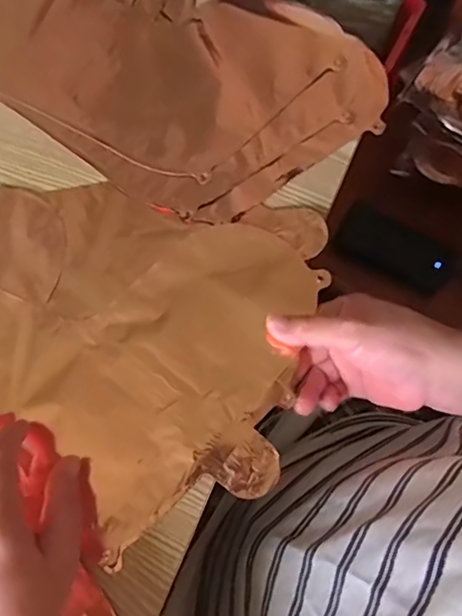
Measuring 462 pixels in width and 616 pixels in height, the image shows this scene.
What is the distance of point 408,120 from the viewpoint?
0.761 metres

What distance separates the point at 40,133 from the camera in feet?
1.371

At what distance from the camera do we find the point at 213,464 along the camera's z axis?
0.339 m

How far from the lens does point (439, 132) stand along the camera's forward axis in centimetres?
75.0

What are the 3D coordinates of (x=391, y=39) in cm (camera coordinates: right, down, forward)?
(22.0, -37.2, 79.3)

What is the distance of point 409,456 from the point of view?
365mm

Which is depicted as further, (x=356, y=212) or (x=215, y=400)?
(x=356, y=212)

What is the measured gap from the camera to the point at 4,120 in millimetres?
420

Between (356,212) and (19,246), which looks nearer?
(19,246)

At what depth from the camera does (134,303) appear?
1.224 feet

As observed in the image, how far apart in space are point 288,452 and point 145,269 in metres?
0.215

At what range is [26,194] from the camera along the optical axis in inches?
15.55

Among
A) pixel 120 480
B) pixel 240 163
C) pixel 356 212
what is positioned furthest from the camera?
pixel 356 212

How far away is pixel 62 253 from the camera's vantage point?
0.382 metres

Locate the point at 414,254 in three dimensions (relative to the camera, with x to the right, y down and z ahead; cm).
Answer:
(24.8, -7.0, 75.6)

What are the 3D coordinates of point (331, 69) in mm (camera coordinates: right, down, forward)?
(80, -194, 460)

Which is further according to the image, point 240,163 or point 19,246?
point 240,163

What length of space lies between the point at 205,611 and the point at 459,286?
0.553 metres

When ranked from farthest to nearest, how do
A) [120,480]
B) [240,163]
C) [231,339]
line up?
[240,163] → [231,339] → [120,480]

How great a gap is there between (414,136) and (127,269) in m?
0.546

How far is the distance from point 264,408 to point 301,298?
82 millimetres

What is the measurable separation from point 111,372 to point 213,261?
108 mm

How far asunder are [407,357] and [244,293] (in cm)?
11.6
